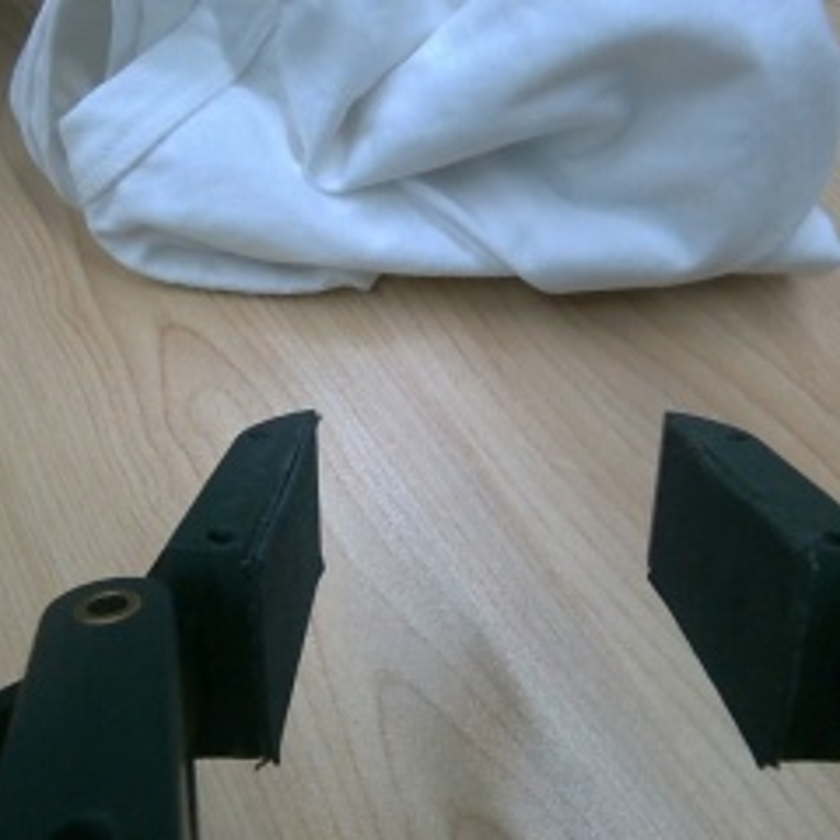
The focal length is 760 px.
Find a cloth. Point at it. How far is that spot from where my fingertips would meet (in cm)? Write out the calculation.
Where the fingertips would meet: at (482, 463), depth ≈ 11.2 cm
Cloth: at (292, 145), depth ≈ 18.3 cm
Ahead = object depth - fingertip depth = 18.3 - 11.2 = 7.1 cm
Right of the fingertips ≈ -4.0 cm
Down from the fingertips ≈ -7.2 cm
Straight-line distance = √(ahead² + right² + down²) = √(7.1² + (-4.0)² + (-7.2)²) = 10.9 cm
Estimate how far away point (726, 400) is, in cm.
19.1
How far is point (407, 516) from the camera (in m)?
0.168
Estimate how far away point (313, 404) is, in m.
0.179
